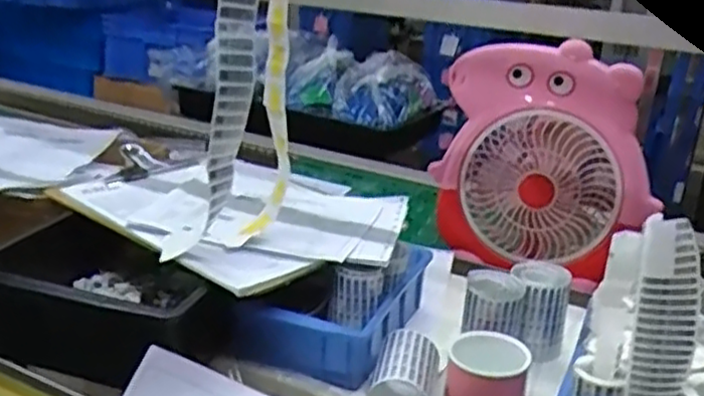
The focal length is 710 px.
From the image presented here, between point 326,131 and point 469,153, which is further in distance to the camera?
point 326,131

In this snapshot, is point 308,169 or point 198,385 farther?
point 308,169

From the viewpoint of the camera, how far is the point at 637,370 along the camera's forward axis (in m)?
0.46

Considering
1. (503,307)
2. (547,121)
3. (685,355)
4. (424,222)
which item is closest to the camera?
(685,355)

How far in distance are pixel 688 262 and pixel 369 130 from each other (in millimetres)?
986

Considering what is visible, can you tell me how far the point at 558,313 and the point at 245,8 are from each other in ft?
1.24

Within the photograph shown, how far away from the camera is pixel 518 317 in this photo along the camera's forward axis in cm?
61.9

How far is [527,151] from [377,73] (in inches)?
26.48

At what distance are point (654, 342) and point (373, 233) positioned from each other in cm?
27.0

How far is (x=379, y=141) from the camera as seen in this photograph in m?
1.44

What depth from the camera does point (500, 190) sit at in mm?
861

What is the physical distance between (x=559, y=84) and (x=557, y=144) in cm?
6.7

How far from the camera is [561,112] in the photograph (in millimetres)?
801

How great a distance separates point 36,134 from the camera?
0.99 m

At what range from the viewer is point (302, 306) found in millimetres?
612

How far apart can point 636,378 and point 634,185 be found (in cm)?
37.3

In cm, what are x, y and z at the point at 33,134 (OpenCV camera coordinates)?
(-44.5, -8.9, 99.4)

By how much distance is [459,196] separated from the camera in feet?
2.89

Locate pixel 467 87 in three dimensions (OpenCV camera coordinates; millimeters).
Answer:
(137, -131, 847)

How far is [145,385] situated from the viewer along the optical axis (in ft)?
1.73

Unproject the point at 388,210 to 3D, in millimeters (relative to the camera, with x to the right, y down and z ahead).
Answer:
(35, 12, 682)

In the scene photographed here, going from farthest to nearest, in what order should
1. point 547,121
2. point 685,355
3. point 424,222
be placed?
point 424,222, point 547,121, point 685,355

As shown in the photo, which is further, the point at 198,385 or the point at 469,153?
the point at 469,153
